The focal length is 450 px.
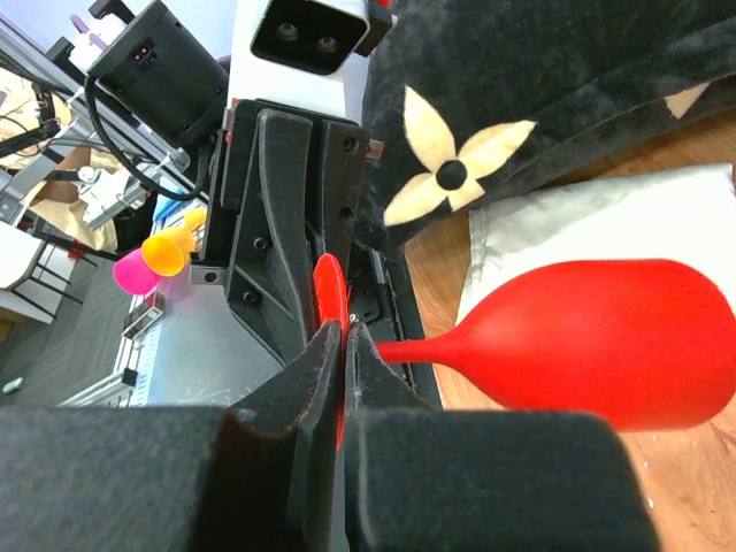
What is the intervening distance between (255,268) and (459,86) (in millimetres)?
293

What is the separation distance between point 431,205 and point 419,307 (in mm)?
142

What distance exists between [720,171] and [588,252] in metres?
0.131

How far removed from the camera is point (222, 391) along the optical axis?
0.642m

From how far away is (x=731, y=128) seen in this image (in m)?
0.431

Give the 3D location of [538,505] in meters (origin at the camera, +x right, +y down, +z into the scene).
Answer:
(0.011, 0.015, 0.029)

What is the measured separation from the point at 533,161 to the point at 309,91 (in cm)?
27.5

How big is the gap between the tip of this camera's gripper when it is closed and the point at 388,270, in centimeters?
46.5

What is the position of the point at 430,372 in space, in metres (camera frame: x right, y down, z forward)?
(0.071, 0.106, 0.481)

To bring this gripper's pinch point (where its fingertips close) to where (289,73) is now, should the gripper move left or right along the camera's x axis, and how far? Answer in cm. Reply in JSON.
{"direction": "left", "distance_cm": 2.8}

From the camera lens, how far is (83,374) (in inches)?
108.10

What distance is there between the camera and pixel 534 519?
2.9 centimetres

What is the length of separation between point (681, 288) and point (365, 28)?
162 millimetres

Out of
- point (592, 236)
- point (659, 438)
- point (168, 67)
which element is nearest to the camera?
point (168, 67)

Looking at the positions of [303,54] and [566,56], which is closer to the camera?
[303,54]

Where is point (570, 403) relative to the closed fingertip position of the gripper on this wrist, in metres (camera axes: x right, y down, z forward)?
(0.083, 0.028, 0.015)

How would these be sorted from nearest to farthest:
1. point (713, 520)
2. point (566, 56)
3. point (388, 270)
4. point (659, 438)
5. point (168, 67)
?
point (168, 67) → point (713, 520) → point (659, 438) → point (566, 56) → point (388, 270)

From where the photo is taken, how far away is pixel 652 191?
0.429 m

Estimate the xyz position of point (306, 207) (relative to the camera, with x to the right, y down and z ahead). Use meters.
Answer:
(-0.027, -0.030, 0.206)

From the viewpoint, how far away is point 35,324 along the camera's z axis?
370.2cm

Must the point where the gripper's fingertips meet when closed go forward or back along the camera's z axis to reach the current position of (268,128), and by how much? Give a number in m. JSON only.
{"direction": "forward", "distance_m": 0.035}

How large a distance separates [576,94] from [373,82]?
204 mm

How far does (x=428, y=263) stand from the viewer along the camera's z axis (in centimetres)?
55.7

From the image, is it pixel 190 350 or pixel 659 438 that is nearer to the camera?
pixel 659 438

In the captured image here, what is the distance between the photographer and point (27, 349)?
353.5cm

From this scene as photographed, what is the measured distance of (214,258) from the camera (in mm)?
228

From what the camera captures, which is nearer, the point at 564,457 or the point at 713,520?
the point at 564,457
